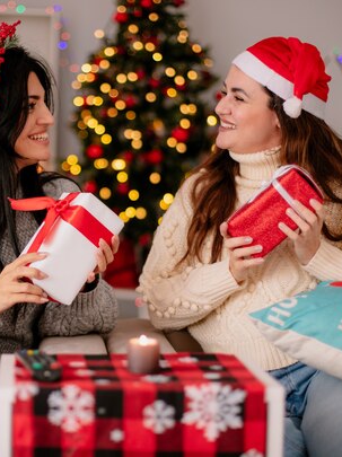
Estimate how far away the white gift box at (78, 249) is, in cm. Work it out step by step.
Edge pixels: (101, 200), (40, 288)
Actual span: about 23.3 cm
Span in the image = sqrt((101 - 40)^2 + (288 - 200)^2) = 107 px
Focal length: about 780 px
Depth = focal length * actual span / span in the image = 780 * 23.3 / 107 = 169.9 cm
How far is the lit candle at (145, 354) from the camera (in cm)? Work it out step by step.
Edge pixels: (143, 334), (143, 374)
Actual span: about 6.7 cm
Span in the image = 374 - 334 = 40 px
Depth = focal length * actual span / span in the image = 780 * 6.7 / 40 = 130.7 cm
